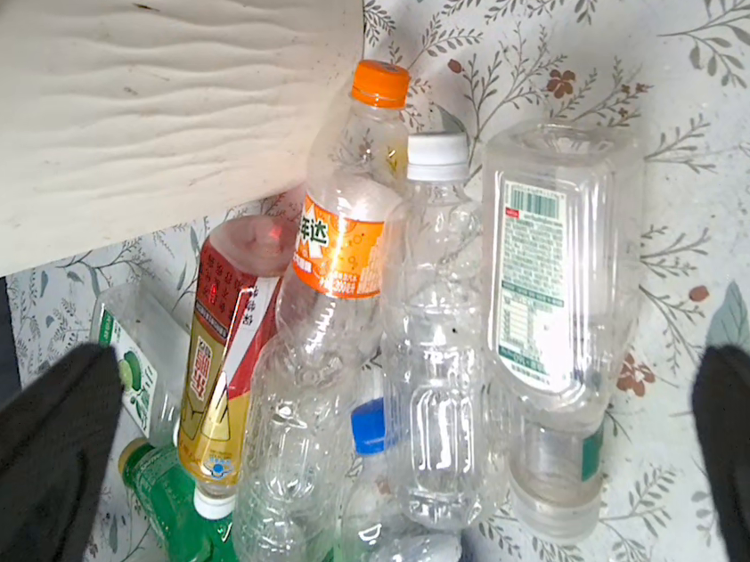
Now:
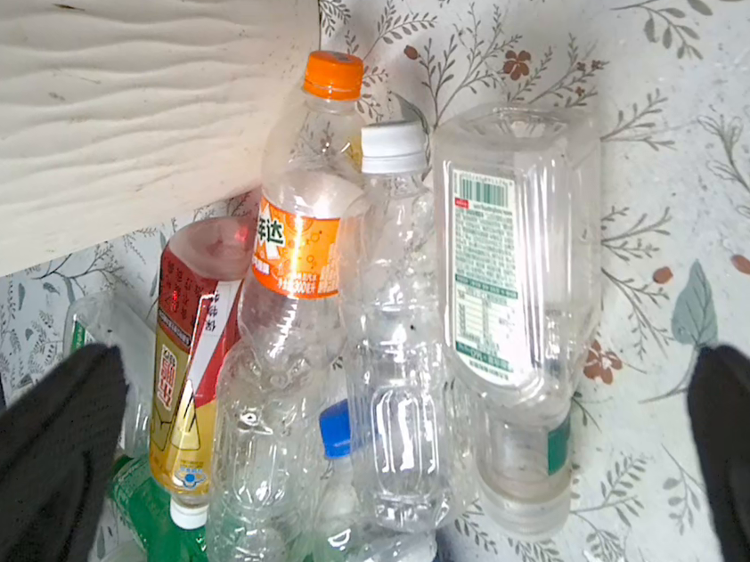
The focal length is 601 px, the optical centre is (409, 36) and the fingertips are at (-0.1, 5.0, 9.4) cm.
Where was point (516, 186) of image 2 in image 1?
[567, 199]
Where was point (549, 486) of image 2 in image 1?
[579, 492]
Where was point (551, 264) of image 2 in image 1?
[596, 276]
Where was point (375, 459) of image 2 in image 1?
[412, 456]
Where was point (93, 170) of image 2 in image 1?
[155, 163]
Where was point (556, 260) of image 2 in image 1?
[601, 272]
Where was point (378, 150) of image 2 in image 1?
[423, 158]
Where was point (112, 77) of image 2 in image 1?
[179, 75]
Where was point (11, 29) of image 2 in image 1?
[95, 26]
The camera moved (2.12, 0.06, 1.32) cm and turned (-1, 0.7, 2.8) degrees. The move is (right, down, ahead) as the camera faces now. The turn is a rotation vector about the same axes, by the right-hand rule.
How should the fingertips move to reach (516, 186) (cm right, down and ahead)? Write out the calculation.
In image 1: (567, 199)
Lens distortion: small
Without the rotation = (567, 199) rotated by (1, -0.7, -2.8) degrees = (566, 180)
Parallax in x = 566 - 516 = 50 px
Pixels from centre = 566 - 409 = 157 px
Depth = (focal length * move right - pixels from centre * move ahead) / parallax = (601 * 2.12 - 157 * 1.32) / 50 = (1274.12 - 207.24) / 50 = 1066.88 / 50 = 21.3 cm
Right of the camera ≈ 3.8 cm
Down from the camera ≈ 5.0 cm
From the fingertips = (right, down, depth) - fingertips = (3.8, 5.0, 21.3) - (-0.1, 5.0, 9.4) = (3.9, 0.0, 11.9) cm
If I closed now, would that point be between the fingertips? no
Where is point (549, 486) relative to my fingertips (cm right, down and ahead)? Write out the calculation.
In image 1: (579, 492)
Lens distortion: small
Without the rotation = (579, 492) rotated by (1, -0.7, -2.8) degrees = (590, 466)
Parallax in x = 590 - 549 = 41 px
Pixels from centre = 590 - 409 = 181 px
Depth = (focal length * move right - pixels from centre * move ahead) / parallax = (601 * 2.12 - 181 * 1.32) / 41 = (1274.12 - 238.92) / 41 = 1035.2 / 41 = 25.2 cm
Right of the camera ≈ 5.9 cm
Down from the camera ≈ 17.8 cm
From the fingertips = (right, down, depth) - fingertips = (5.9, 17.8, 25.2) - (-0.1, 5.0, 9.4) = (6.0, 12.8, 15.8) cm
If I closed now, would that point be between the fingertips? no
